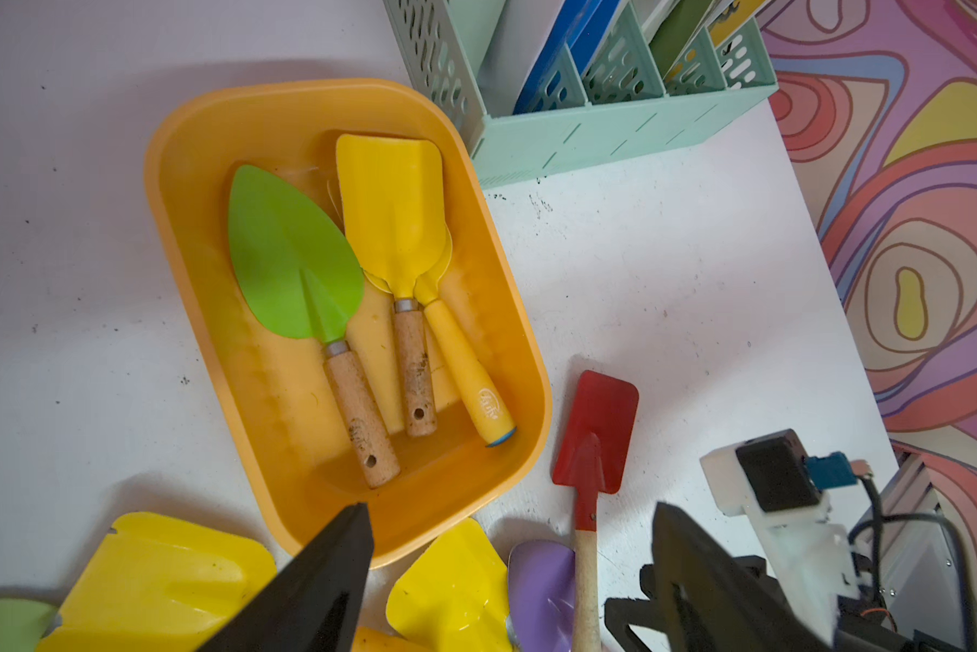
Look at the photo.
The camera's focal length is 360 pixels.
- Is the hand placed to the right of the green shovel seen at (298,273)? Answer yes or no.
- yes
- Looking at this shot, is the shallow yellow-orange plastic storage box seen at (277,125) on the left side of the fingertips? Answer yes or no.
- yes
- Should the red shovel seen at (591,458) go left or right, in this view, to end up in line with the gripper?
- left
- Sideways direction to move the gripper away from the yellow handle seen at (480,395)?
- right
- Relative to the yellow handle, is the shallow yellow-orange plastic storage box seen at (277,125) up or down in the image?
- up
